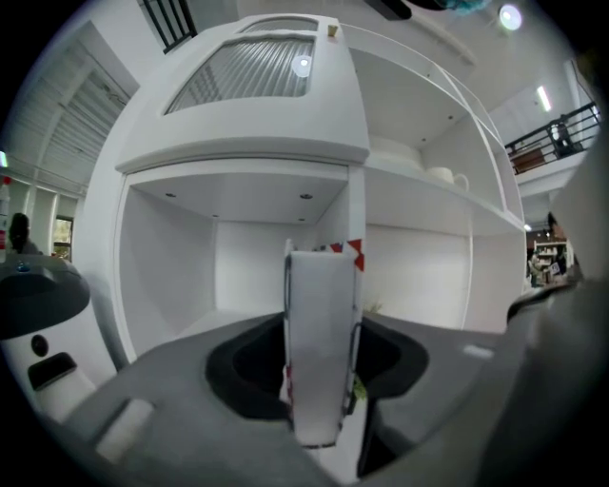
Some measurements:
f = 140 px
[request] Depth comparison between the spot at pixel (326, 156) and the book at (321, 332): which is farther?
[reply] Between the spot at pixel (326, 156) and the book at (321, 332), the object deeper in the scene is the spot at pixel (326, 156).
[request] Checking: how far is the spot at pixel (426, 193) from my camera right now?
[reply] The distance between the lens and the spot at pixel (426, 193) is 17 cm.
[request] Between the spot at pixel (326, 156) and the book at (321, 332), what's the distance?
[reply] Measured point to point, the spot at pixel (326, 156) and the book at (321, 332) are 14 cm apart.
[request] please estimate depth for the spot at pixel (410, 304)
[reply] The camera is separated from the spot at pixel (410, 304) by 39 cm.
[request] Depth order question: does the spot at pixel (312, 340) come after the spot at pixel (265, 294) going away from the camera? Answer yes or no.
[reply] no
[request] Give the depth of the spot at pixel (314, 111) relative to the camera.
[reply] The camera sees the spot at pixel (314, 111) at a depth of 11 cm.
